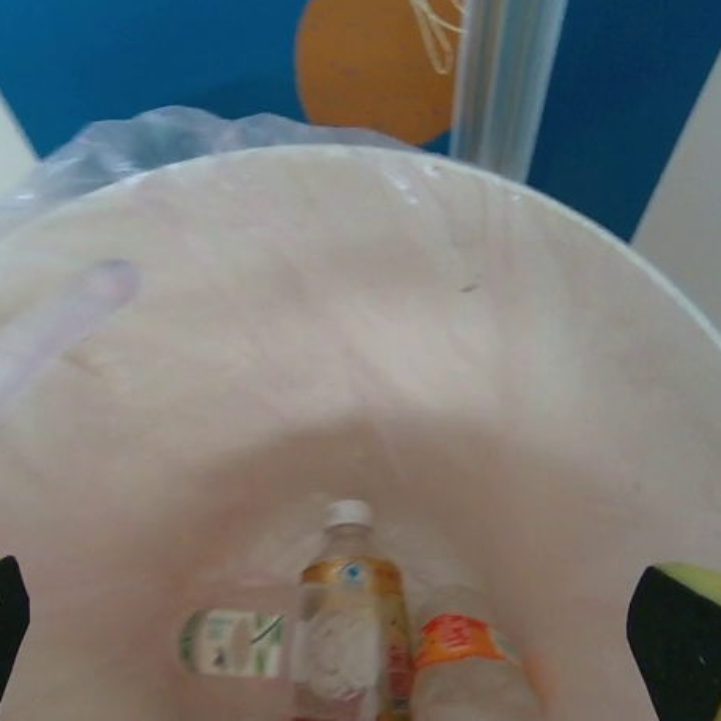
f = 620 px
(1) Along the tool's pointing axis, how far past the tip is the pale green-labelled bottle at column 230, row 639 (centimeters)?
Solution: That'd be 14.7 cm.
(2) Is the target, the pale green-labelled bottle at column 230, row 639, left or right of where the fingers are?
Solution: Left, as far as I can tell.
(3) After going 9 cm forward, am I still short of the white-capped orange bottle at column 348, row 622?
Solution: Yes.
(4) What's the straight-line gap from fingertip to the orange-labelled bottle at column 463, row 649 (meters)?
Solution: Looks like 0.256 m.
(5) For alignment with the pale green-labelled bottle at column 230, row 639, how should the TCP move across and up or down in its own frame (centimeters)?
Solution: You'd move 4.7 cm left and 19.0 cm down.
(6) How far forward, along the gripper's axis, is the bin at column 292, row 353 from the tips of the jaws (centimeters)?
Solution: Approximately 20.1 cm.
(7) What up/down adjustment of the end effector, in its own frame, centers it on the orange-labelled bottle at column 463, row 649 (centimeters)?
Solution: It's 19.6 cm down.
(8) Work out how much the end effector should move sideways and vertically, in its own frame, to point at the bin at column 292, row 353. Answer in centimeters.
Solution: The gripper should go 1.6 cm left and 5.6 cm down.
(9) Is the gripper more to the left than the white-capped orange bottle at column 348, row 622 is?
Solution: Yes.
